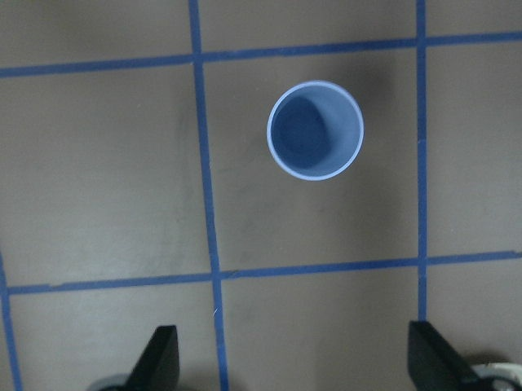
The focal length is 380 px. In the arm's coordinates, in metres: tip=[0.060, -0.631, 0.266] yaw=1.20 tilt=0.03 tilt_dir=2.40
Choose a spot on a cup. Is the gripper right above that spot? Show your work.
Cup: pixel (316, 125)
Spot straight below the gripper: (271, 228)
Gap right in the image ≈ 0.048 m
Gap up in the image ≈ 0.111 m
Image right, in the arm's axes = (cos(yaw), sin(yaw)) = (cos(1.20), sin(1.20)) = (0.362, 0.932)
Image up, in the arm's axes = (-sin(yaw), cos(yaw)) = (-0.932, 0.362)
Move = gap right × image right + gap up × image up = 0.048 × (0.362, 0.932) + 0.111 × (-0.932, 0.362) = (-0.086, 0.085) m
Goal = tip + move = (0.060, -0.631) + (-0.086, 0.085) = (-0.026, -0.546) m
Distance to move = √((-0.086)² + 0.085²) = 0.121 m
Lined up (within 0.02 m)? 0.121 ≥ 0.02, so no
